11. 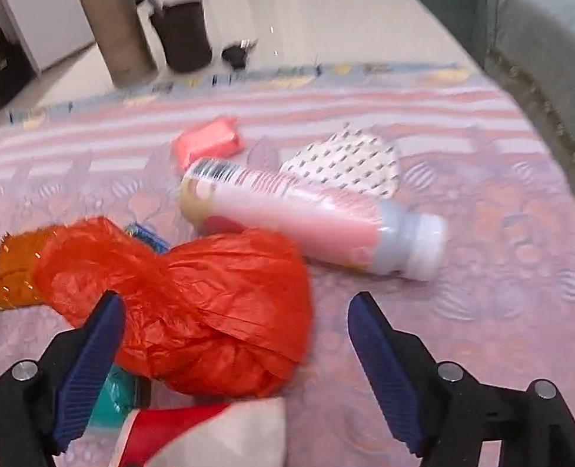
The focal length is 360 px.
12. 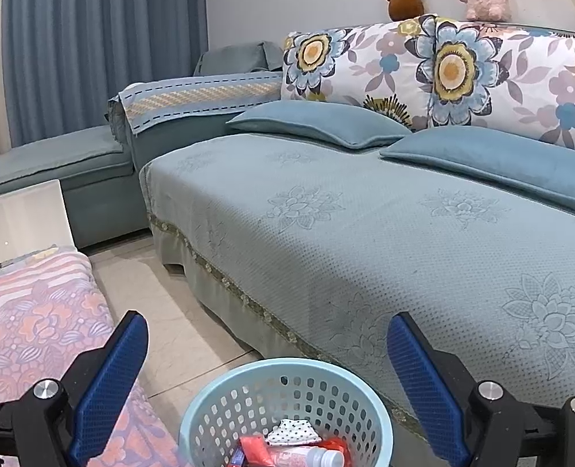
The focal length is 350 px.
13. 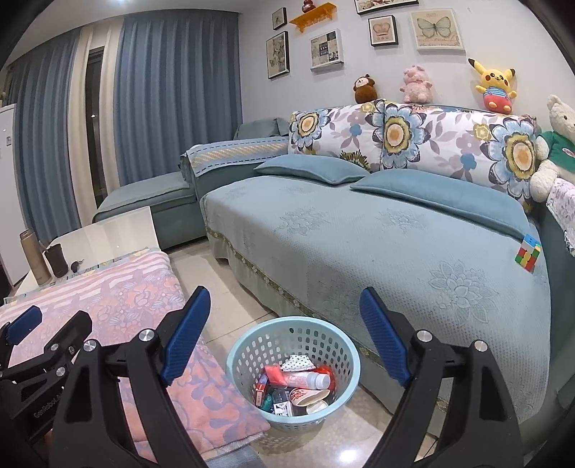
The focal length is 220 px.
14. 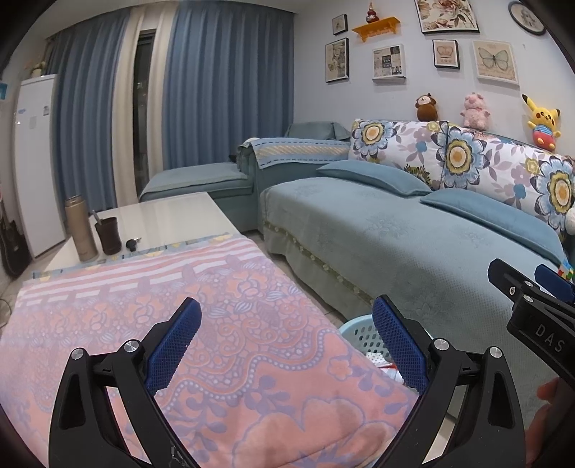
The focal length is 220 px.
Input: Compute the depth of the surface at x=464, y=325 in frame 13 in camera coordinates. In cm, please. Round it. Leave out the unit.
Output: 24
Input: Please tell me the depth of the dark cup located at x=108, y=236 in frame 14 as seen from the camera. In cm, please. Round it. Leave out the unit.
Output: 47
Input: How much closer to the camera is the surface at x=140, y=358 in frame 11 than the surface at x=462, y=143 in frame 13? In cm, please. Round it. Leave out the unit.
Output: 42
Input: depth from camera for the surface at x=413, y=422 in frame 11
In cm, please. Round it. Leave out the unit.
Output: 7
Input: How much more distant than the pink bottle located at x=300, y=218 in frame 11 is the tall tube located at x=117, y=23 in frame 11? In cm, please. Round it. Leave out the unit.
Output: 17
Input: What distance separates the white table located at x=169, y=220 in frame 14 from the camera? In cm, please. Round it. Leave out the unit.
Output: 73
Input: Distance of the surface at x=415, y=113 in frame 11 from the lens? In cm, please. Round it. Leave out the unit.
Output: 32
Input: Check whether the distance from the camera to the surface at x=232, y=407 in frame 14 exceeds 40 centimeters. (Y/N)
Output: N
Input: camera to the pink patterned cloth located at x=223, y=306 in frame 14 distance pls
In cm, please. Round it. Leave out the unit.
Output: 33
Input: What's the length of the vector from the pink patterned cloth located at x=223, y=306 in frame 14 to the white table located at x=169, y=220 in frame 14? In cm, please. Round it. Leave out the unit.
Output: 54
